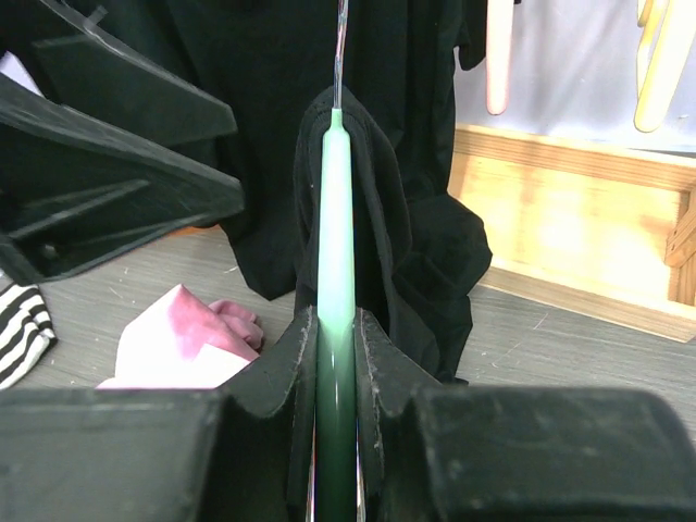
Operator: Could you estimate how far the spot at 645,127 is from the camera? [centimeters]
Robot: Estimated at 18.5 centimeters.
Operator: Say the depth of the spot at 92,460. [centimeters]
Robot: Roughly 3.0 centimeters from the viewpoint.
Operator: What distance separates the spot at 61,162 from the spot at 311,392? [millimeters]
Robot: Close to 112 millimeters.
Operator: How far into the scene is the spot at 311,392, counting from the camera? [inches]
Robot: 4.0 inches, roughly.
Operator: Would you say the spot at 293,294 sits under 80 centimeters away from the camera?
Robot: yes
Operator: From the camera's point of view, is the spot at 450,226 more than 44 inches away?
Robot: no
